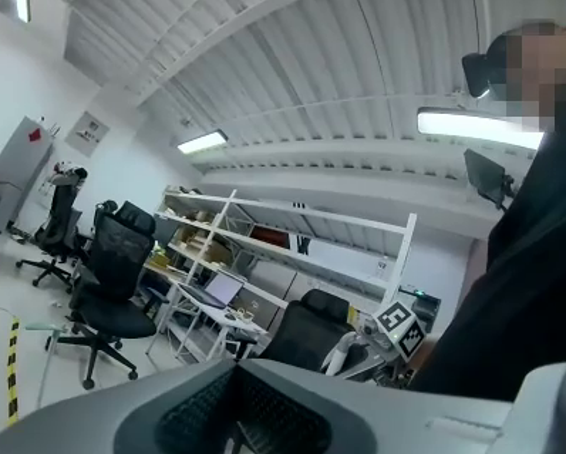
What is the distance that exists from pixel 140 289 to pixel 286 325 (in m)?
2.44

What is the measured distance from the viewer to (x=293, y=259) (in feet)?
7.17

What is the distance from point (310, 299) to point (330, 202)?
185.1 cm

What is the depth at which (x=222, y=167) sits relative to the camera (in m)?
4.41

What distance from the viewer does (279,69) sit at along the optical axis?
6.494 feet

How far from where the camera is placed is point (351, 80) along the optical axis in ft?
5.98

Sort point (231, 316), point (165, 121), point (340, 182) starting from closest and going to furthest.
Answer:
point (231, 316), point (340, 182), point (165, 121)

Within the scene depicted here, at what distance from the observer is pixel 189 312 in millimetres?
1783

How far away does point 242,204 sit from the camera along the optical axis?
8.707 feet

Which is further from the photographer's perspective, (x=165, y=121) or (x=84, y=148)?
(x=165, y=121)

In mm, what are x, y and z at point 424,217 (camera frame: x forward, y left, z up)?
(2393, -1635, 148)

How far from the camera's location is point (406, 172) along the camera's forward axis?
8.195 ft

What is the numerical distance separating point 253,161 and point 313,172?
112.3cm

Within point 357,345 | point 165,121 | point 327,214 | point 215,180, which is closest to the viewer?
point 357,345

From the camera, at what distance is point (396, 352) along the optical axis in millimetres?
325

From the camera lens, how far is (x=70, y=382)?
0.64 meters

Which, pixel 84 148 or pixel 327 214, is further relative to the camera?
pixel 84 148

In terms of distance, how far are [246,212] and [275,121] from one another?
4.109ft

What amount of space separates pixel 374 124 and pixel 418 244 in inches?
85.69

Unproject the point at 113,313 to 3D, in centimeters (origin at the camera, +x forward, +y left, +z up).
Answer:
(97.8, 102.9, -52.0)

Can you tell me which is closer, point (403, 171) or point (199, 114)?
point (403, 171)

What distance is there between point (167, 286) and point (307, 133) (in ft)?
9.21

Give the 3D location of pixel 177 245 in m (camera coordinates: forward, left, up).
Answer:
(2.826, 1.514, -0.243)
